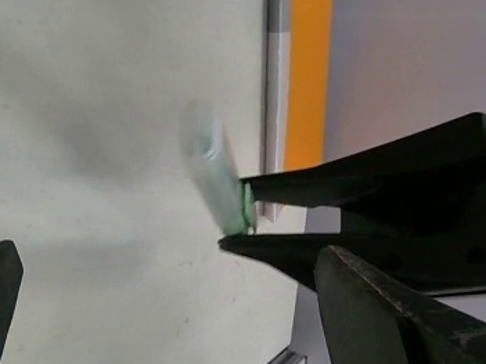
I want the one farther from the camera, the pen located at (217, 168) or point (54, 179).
point (54, 179)
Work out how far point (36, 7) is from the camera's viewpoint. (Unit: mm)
247
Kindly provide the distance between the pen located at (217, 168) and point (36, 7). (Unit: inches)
4.6
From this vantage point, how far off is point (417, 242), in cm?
23.6
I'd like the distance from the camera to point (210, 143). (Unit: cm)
22.0
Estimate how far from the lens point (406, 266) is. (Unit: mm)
234
